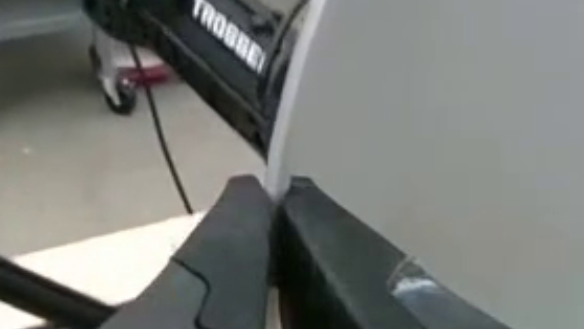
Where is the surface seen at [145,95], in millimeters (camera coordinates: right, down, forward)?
(-533, -249, 2404)

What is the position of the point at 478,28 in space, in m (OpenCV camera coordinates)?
(0.032, -0.024, 0.122)

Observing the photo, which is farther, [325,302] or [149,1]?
[149,1]

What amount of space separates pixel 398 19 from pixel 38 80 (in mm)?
2614

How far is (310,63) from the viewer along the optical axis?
0.109m

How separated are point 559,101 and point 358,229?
66 mm

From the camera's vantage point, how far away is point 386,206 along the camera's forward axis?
0.128 meters

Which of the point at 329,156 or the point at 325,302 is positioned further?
the point at 329,156

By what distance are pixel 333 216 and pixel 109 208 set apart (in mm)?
1894

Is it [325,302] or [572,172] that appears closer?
[325,302]

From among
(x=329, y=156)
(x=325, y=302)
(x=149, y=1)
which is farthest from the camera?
(x=149, y=1)

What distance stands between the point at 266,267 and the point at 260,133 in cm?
43.7

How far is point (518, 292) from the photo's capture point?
145 mm

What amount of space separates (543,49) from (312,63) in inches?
1.83

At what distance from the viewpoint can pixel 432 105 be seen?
12.5 cm

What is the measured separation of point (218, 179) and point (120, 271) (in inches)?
55.52

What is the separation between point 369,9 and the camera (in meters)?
0.111

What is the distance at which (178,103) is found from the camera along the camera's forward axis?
2.372m

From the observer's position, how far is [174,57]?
1.772 ft

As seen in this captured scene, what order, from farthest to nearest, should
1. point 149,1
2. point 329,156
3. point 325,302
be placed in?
1. point 149,1
2. point 329,156
3. point 325,302

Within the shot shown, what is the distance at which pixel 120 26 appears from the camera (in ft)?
1.799

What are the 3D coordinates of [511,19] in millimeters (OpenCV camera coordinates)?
(39, -26, 123)

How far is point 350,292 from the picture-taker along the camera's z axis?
0.233 feet
